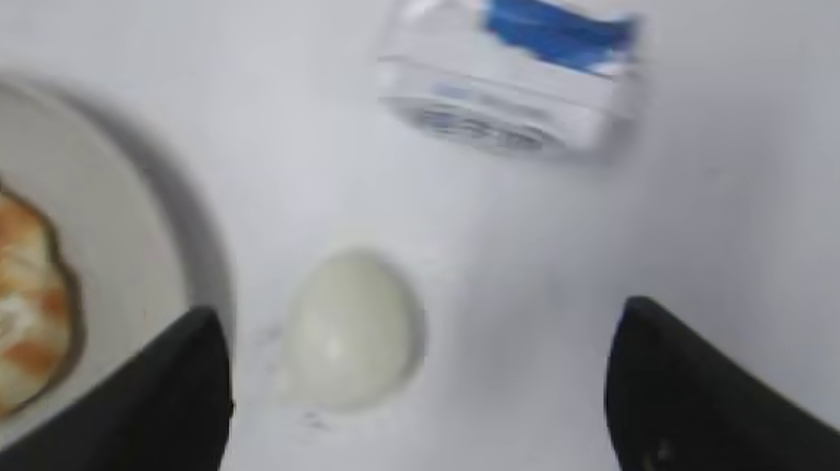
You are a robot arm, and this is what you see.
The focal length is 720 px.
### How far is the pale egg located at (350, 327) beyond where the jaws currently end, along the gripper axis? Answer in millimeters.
I'd say 117 millimeters.

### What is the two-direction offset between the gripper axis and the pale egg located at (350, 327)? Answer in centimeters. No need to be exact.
Move 2 centimeters left and 7 centimeters down.

